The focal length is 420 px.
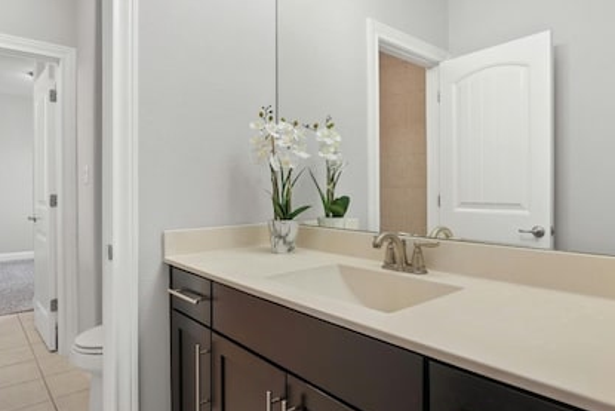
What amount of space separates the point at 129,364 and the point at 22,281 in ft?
14.0

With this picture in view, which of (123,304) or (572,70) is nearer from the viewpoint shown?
(572,70)

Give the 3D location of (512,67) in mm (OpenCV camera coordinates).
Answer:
(559, -379, 1159)

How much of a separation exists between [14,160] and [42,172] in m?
4.16

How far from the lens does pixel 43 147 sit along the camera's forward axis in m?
3.02

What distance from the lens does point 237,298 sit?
1161 millimetres

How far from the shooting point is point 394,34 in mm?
1464

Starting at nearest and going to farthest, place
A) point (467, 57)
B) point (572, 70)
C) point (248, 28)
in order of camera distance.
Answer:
1. point (572, 70)
2. point (467, 57)
3. point (248, 28)

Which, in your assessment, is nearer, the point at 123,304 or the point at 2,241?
the point at 123,304

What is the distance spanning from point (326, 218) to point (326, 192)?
0.37ft

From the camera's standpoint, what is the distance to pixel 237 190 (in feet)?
5.82

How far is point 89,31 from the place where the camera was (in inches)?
99.1

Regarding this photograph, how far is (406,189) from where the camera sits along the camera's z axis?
4.83 ft

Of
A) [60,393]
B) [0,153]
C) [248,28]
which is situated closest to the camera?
[248,28]

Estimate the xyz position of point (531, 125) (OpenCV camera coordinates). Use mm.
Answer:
(596, -215, 1134)

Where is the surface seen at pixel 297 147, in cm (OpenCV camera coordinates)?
(-4, -24, 170)

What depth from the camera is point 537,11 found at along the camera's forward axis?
3.59 ft

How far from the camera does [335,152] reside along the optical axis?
5.67ft

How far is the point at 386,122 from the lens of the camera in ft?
5.07

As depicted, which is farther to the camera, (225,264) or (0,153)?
(0,153)

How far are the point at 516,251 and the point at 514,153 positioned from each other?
27 centimetres

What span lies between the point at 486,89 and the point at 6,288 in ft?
16.7

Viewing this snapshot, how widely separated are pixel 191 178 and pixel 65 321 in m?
1.78
